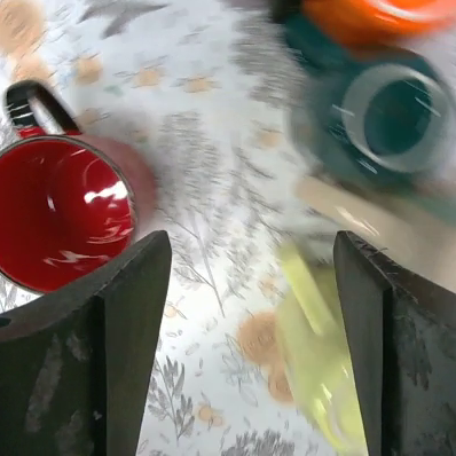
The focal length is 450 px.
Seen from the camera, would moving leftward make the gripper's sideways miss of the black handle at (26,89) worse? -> no
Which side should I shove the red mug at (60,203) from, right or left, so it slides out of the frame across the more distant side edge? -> left
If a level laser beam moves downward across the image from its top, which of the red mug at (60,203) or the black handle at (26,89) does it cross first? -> the black handle
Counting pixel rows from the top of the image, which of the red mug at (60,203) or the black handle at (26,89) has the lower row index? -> the black handle
